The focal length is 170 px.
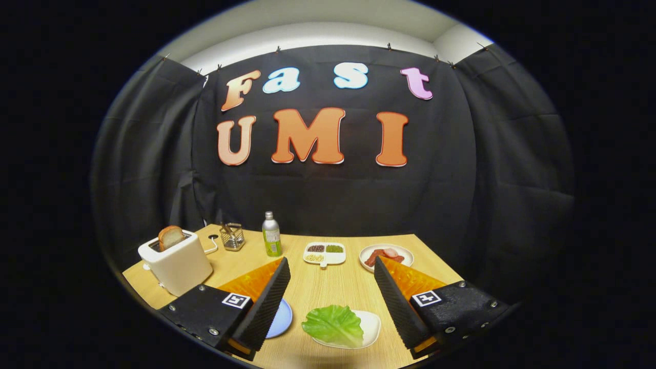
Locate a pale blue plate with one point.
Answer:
(281, 319)

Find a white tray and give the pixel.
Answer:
(371, 326)

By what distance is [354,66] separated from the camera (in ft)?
2.175

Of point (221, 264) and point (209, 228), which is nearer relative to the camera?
point (221, 264)

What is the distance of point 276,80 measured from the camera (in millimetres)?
710

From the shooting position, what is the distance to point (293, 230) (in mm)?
854

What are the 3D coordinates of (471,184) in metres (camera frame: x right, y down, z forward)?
(0.779, -0.046, 0.707)

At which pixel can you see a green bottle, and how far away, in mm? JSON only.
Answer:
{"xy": [271, 234], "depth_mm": 540}

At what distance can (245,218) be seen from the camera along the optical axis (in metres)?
0.880

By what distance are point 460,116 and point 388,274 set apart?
3.367 feet

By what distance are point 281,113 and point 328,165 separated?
402 mm

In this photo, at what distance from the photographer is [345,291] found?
0.391m

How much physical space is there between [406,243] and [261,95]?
3.817 ft

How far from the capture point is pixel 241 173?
32.57 inches

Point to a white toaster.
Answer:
(177, 263)

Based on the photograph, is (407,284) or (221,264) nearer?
(407,284)

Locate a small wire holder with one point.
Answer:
[232,236]

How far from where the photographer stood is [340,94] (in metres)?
0.704

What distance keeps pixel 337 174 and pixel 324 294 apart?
0.584m

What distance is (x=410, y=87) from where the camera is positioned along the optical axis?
0.666 m

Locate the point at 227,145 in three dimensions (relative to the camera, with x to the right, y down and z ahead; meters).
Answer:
(-0.611, -0.304, 0.807)

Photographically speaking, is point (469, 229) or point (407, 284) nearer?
point (407, 284)

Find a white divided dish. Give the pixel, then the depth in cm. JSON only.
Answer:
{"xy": [325, 253], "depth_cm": 58.8}
